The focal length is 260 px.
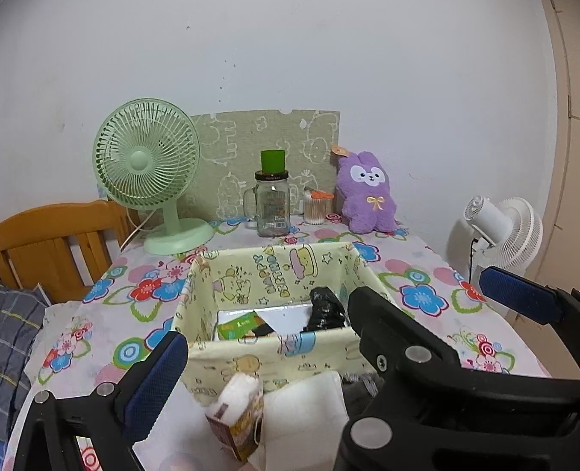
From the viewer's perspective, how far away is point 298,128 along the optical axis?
0.629m

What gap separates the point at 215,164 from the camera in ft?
2.094

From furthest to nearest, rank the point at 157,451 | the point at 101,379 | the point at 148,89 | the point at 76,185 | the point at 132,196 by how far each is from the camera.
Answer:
the point at 76,185, the point at 148,89, the point at 132,196, the point at 101,379, the point at 157,451

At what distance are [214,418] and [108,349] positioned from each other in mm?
235

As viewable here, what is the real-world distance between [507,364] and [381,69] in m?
0.713

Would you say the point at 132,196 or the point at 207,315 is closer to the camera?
the point at 207,315

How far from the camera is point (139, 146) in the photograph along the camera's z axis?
0.382 m

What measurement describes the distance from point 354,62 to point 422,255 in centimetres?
51.3

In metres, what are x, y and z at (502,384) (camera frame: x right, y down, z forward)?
(0.053, 0.035, 0.041)

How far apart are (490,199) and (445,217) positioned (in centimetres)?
24.6

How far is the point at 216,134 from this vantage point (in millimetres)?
609

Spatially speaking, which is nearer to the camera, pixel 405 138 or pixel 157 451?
pixel 157 451

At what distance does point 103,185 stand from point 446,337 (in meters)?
0.627

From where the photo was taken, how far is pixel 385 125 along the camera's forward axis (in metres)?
0.647

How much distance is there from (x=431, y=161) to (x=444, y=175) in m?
0.074

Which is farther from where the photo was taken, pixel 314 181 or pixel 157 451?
pixel 314 181

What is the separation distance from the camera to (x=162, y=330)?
31.0cm

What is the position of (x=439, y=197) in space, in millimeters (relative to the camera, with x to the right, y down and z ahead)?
(482, -131, 752)

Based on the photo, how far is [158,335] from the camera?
302 millimetres

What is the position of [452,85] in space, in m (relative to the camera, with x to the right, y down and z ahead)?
(0.495, -0.481, 0.604)

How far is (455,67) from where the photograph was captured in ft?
1.895

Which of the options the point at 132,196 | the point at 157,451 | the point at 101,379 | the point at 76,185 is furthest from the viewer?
the point at 76,185

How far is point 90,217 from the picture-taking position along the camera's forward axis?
1.937ft
